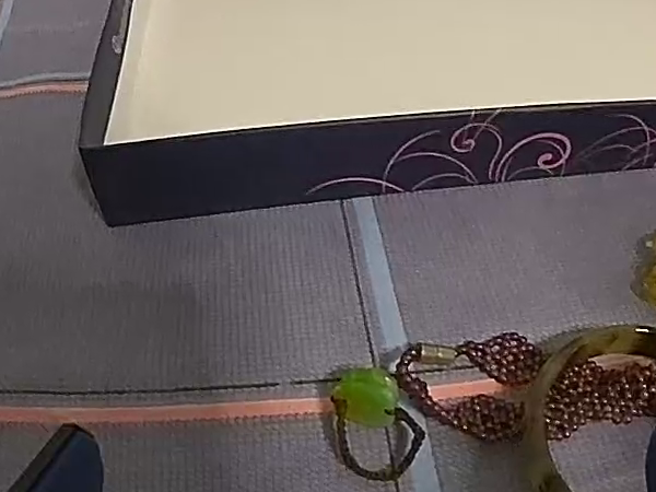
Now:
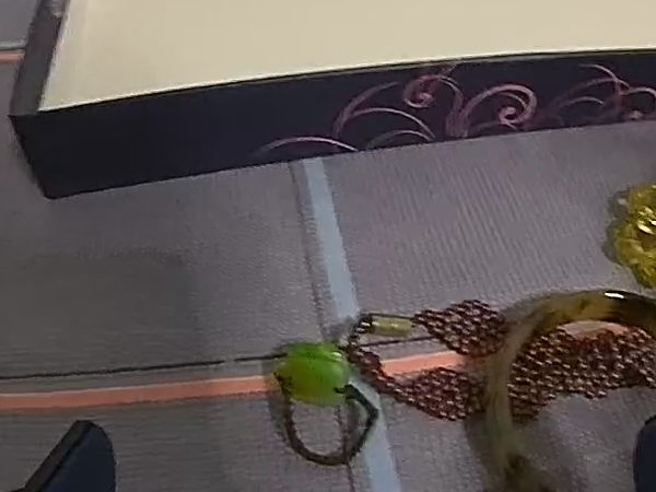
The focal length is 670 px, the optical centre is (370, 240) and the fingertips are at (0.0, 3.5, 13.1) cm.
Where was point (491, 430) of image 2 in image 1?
[527, 452]
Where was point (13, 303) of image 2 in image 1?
[77, 324]
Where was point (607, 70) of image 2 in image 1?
[637, 119]
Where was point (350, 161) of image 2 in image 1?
[397, 201]
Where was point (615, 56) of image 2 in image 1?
[645, 105]
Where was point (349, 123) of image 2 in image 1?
[397, 165]
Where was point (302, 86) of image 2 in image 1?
[354, 130]
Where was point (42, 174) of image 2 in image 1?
[104, 203]
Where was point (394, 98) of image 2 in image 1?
[440, 143]
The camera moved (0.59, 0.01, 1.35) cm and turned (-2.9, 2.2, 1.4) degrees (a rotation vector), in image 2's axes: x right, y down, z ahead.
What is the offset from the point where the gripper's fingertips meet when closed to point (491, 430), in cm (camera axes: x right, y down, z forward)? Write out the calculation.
Same point in image 1: (527, 452)
Lens distortion: too large to triangulate
Estimated depth: about 13.8 cm
Right of the camera: about 2.6 cm
Down from the camera: about 4.1 cm
Offset = (right, down, depth) - fingertips = (2.6, 4.1, 13.8) - (0.0, 3.5, 13.1) = (2.6, 0.6, 0.7) cm
Is that point where the fingertips would close? maybe
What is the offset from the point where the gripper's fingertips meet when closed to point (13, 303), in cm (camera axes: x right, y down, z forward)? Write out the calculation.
Same point in image 1: (77, 324)
Lens distortion: too large to triangulate
Estimated depth: about 15.9 cm
Right of the camera: about -9.4 cm
Down from the camera: about 1.7 cm
Offset = (right, down, depth) - fingertips = (-9.4, 1.7, 15.9) - (0.0, 3.5, 13.1) = (-9.4, -1.8, 2.8) cm
Is that point where the fingertips would close? no
